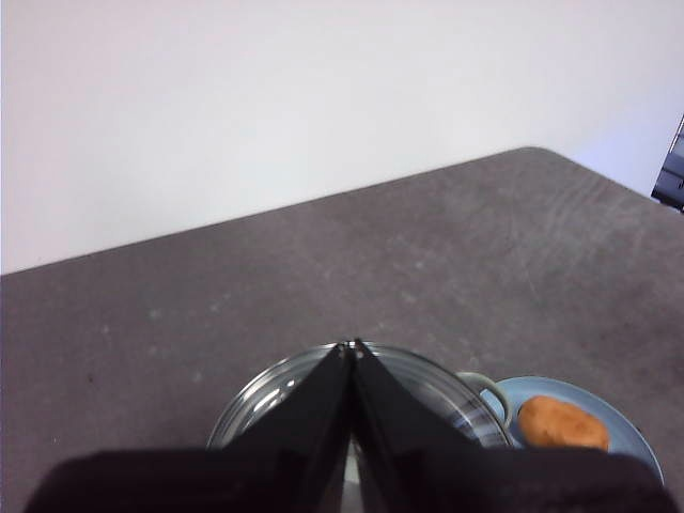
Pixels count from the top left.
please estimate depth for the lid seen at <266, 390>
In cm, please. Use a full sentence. The estimated depth of the lid seen at <266, 390> from the camera is 42.9 centimetres.
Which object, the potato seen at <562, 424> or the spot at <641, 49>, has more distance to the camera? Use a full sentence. Comparing the spot at <641, 49> and the potato seen at <562, 424>, the more distant object is the spot at <641, 49>.
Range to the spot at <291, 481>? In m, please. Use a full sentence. The spot at <291, 481> is at a depth of 0.063 metres.
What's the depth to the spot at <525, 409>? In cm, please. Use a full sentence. The spot at <525, 409> has a depth from the camera of 52.6 centimetres.
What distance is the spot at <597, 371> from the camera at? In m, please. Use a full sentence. From the lens, the spot at <597, 371> is about 0.637 metres away.
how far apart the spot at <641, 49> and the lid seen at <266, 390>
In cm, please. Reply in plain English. Straight-line distance, the spot at <641, 49> to the lid seen at <266, 390>: 131.3 centimetres.
